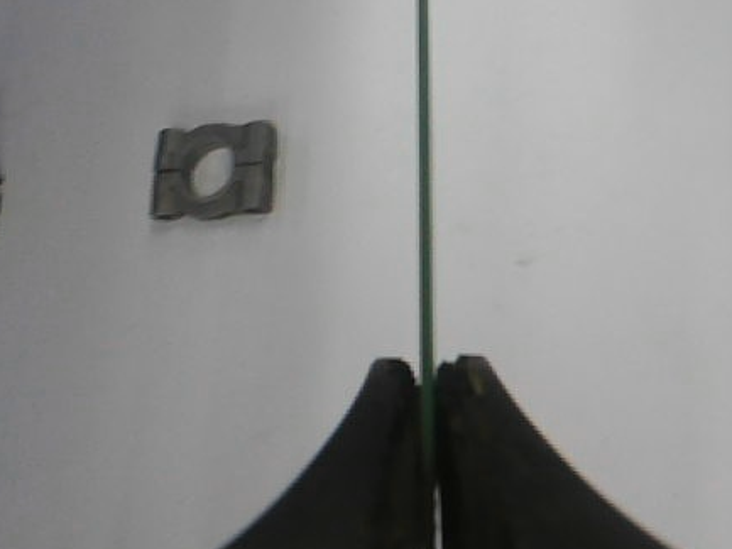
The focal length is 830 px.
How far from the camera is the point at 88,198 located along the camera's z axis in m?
0.382

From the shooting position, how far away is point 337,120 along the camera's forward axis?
1.146 ft

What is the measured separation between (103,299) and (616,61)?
0.236 m

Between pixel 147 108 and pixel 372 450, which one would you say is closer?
pixel 372 450

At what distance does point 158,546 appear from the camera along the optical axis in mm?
338

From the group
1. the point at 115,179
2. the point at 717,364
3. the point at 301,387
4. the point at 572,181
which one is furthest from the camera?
the point at 115,179

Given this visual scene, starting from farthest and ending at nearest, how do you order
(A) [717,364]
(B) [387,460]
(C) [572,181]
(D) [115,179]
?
(D) [115,179] > (C) [572,181] > (A) [717,364] > (B) [387,460]

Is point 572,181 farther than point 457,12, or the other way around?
point 457,12

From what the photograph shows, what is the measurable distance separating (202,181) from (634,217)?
182 millimetres

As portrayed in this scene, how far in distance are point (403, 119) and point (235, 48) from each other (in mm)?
90

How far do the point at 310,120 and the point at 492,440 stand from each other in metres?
0.274

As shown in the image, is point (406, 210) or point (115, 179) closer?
point (406, 210)

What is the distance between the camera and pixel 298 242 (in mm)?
344

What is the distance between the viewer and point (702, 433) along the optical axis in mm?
279

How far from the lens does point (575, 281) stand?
0.992ft

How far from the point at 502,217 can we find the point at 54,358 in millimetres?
202

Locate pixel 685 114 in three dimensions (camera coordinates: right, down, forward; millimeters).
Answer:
(119, -60, 300)

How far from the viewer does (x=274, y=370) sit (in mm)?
336

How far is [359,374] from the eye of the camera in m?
0.324

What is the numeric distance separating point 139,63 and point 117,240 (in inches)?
3.33

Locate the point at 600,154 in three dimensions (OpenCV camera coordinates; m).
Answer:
(0.089, -0.046, 0.308)

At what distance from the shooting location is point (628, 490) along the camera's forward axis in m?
0.283

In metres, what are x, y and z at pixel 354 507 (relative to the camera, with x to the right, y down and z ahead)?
(-0.001, 0.022, 0.081)
